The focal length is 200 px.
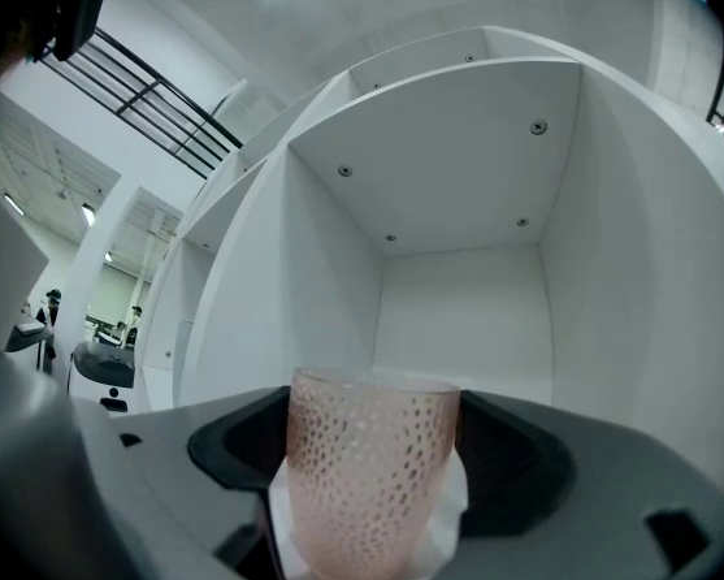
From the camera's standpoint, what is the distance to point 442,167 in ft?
0.533

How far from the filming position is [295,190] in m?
0.174

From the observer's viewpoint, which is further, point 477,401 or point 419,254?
point 419,254

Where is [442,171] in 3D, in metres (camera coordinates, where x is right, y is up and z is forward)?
(0.077, 0.116, 0.166)

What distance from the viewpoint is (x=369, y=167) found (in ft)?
0.585

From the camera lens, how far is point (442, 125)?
125 millimetres

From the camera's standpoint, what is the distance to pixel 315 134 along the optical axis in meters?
0.151

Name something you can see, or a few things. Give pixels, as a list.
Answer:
- pink dotted glass cup (369, 477)

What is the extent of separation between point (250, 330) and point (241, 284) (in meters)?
0.035

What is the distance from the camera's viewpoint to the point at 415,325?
28.5cm

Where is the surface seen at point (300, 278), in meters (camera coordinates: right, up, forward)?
(-0.057, 0.011, 0.180)

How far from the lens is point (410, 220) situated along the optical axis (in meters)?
0.244

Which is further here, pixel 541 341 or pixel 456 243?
pixel 456 243

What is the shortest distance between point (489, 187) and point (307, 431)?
0.797 feet

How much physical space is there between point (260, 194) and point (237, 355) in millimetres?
127

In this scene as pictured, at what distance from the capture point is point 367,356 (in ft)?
0.924

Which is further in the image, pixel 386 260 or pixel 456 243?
pixel 386 260

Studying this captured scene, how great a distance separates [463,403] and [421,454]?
27 mm
